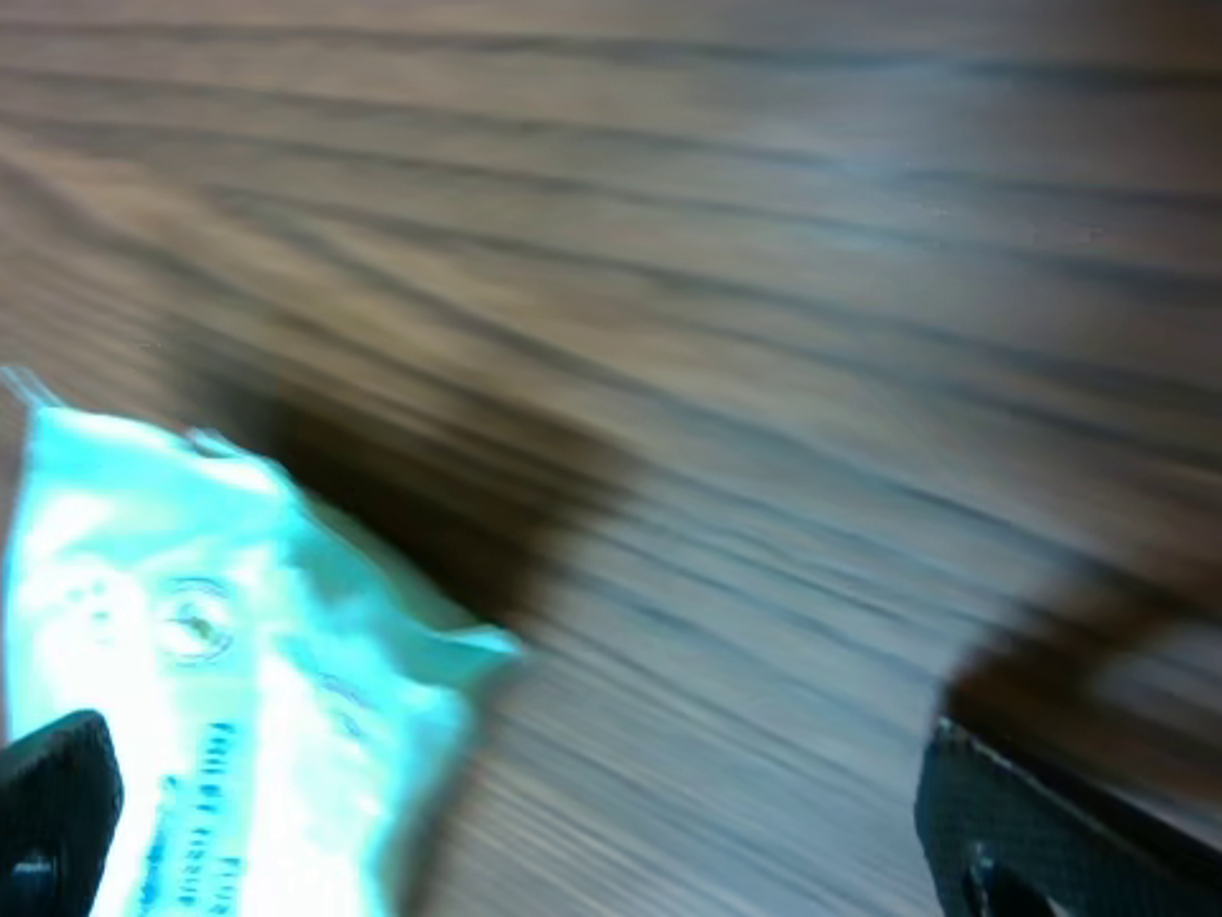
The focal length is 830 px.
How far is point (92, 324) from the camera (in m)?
0.151
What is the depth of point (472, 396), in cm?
11.3
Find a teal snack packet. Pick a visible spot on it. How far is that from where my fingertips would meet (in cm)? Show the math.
Where the fingertips would meet: pixel (512, 759), depth ≈ 9.5 cm
Teal snack packet: pixel (212, 615), depth ≈ 11.7 cm
Ahead = object depth - fingertip depth = 11.7 - 9.5 = 2.2 cm
Right of the fingertips ≈ -4.3 cm
Down from the fingertips ≈ -1.2 cm
Straight-line distance = sqrt(ahead^2 + right^2 + down^2) = sqrt(2.2^2 + (-4.3)^2 + (-1.2)^2) = 5.0 cm
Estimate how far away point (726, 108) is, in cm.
8.2
